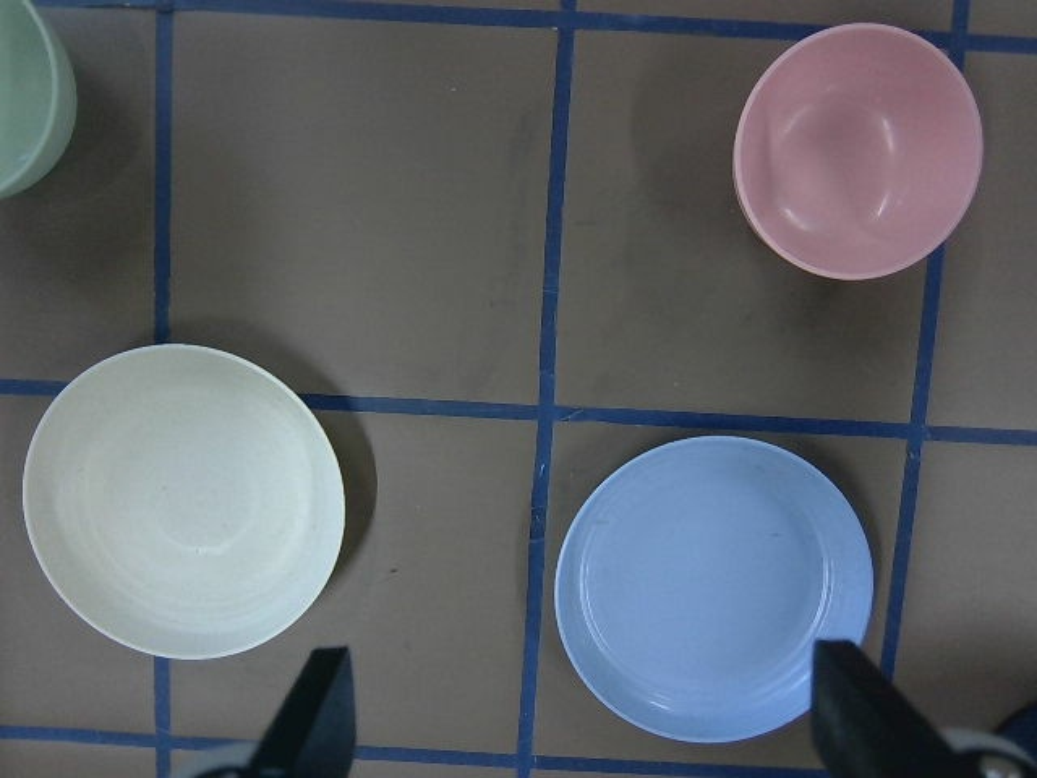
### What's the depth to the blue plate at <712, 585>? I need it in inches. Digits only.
19.3

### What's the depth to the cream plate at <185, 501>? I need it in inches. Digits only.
19.0

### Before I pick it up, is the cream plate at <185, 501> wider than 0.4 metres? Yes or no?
No.

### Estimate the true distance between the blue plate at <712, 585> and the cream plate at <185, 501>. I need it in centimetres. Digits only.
34.4

